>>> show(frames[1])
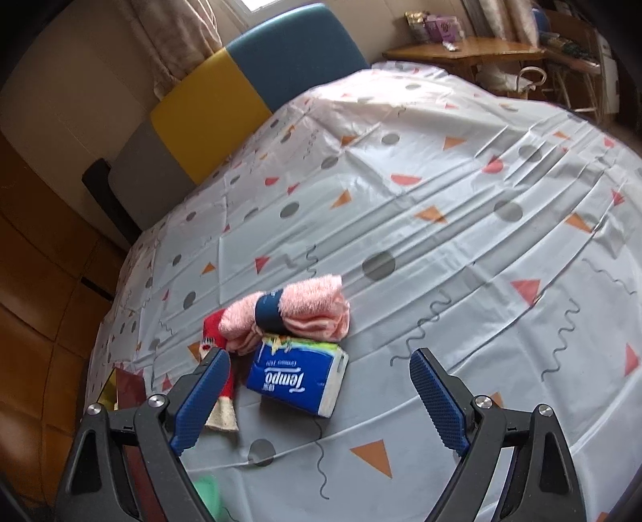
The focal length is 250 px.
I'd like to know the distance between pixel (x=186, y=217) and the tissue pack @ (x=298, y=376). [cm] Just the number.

51.0

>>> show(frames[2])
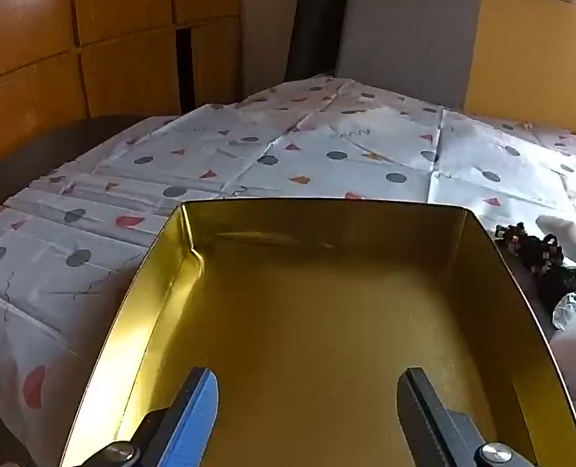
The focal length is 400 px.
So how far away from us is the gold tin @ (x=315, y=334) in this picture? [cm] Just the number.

28.7

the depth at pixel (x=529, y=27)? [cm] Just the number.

77.7

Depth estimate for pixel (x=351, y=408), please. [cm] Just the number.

23.2

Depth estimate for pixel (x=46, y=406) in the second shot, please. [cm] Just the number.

22.8

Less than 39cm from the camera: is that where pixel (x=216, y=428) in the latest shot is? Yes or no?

yes

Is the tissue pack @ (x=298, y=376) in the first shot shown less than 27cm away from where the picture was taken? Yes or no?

yes

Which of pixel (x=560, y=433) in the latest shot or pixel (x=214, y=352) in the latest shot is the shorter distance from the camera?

pixel (x=560, y=433) in the latest shot

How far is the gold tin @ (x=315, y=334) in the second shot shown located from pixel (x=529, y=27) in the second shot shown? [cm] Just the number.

98.5

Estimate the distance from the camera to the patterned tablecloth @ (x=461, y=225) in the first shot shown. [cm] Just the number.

19.3

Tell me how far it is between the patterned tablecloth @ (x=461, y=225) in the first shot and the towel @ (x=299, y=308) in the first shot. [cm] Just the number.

16.1

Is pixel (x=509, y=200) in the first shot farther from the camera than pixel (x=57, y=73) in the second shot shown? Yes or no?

no

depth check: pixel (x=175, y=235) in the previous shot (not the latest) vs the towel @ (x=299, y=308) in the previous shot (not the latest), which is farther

pixel (x=175, y=235) in the previous shot (not the latest)

